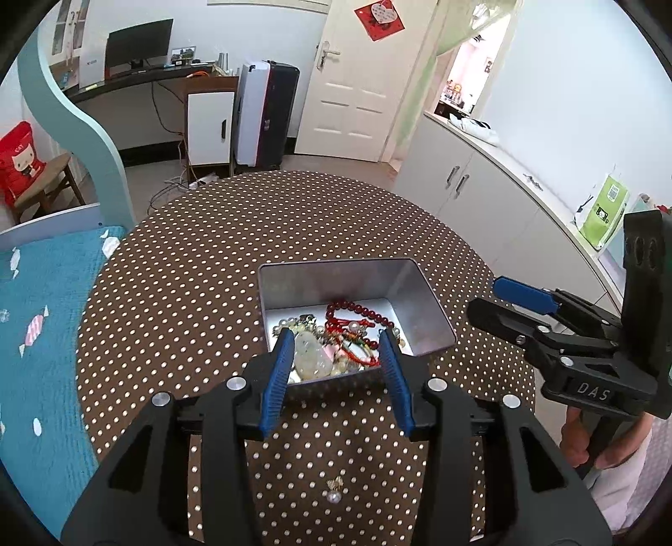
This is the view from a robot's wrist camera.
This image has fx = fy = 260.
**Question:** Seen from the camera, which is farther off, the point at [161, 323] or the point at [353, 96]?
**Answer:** point at [353, 96]

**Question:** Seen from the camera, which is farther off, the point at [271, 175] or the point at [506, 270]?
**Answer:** point at [506, 270]

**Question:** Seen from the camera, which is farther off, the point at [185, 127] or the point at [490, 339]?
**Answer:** point at [185, 127]

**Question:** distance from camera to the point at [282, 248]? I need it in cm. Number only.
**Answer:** 30.1

